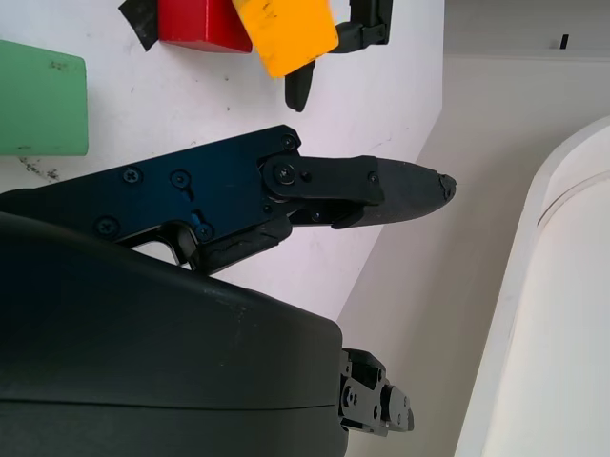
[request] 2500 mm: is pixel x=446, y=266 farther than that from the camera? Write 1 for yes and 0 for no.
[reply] 0
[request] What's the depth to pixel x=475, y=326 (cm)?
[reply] roughly 96.1 cm
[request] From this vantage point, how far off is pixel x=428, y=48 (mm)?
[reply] roughly 772 mm
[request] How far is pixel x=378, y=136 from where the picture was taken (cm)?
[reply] roughly 65.8 cm
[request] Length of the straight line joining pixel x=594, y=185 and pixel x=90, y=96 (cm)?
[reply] roughly 132.4 cm
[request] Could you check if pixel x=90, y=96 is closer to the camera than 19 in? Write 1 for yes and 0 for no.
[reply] 1
